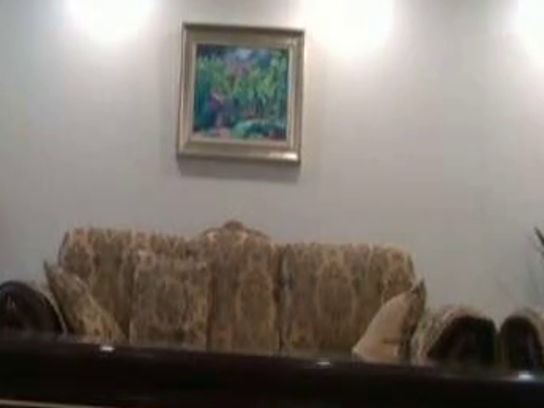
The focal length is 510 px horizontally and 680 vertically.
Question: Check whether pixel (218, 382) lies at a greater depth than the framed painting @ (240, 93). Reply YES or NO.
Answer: NO.

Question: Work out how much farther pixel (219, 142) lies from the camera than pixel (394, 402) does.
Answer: 2.17 m farther.

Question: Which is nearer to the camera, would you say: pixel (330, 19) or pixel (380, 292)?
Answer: Pixel (380, 292) is closer to the camera.

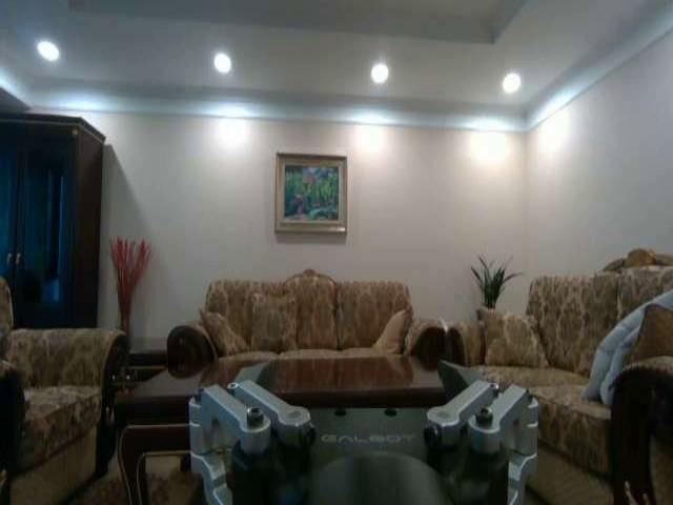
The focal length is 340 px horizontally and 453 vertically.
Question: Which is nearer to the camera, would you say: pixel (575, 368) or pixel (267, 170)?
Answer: Pixel (575, 368) is closer to the camera.

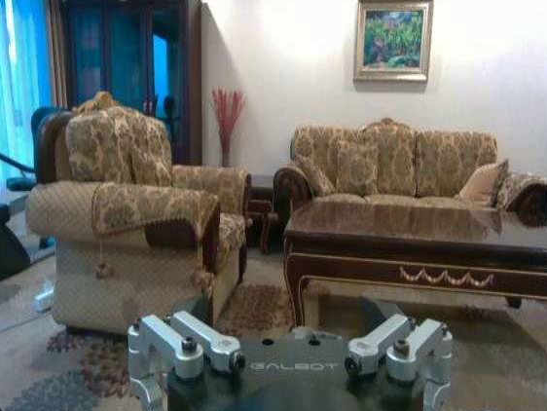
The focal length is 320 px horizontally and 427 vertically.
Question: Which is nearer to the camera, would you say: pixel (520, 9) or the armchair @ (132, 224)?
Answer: The armchair @ (132, 224) is closer to the camera.

